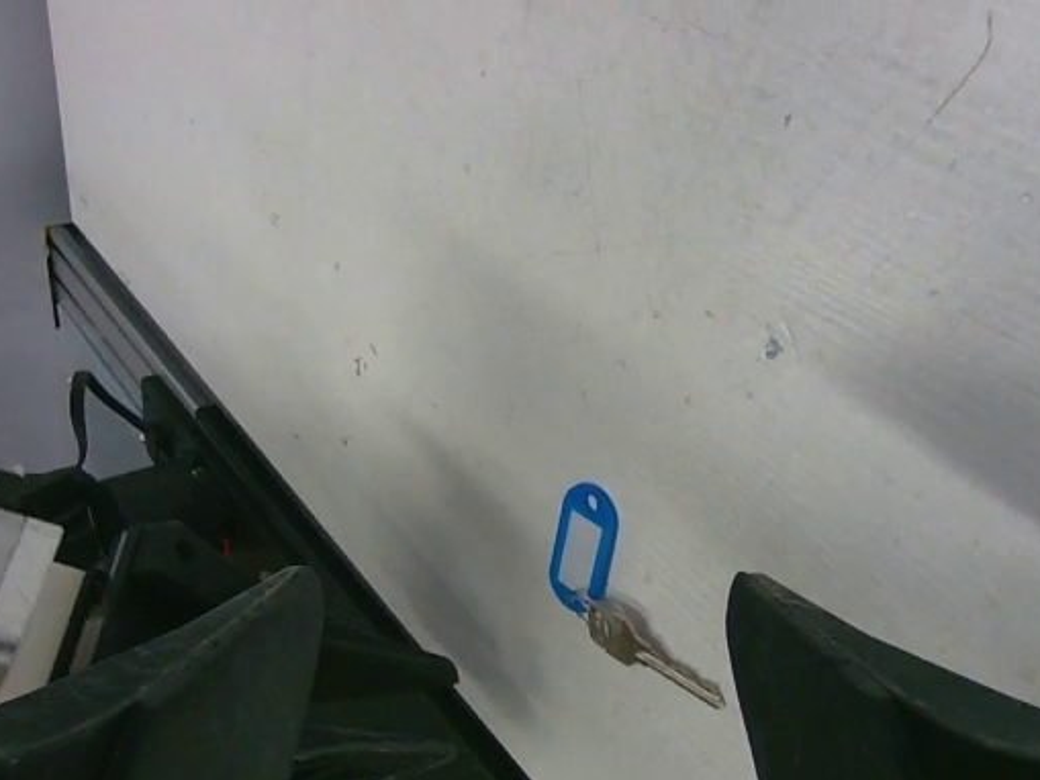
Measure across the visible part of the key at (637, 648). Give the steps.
True span ≈ 4.8 cm
Opposite edges: (587, 606), (698, 699)
Span in pixels = sqrt((698 - 587)^2 + (699 - 606)^2) = 145 px
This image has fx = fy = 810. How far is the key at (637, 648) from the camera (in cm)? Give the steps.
Depth = focal length * true span / span in pixels = 810 * 4.8 / 145 = 26.8 cm
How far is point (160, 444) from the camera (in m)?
0.519
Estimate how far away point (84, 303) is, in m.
0.606
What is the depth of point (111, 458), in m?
0.687
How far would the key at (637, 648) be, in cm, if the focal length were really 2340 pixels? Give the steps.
Depth = focal length * true span / span in pixels = 2340 * 4.8 / 145 = 77.5 cm
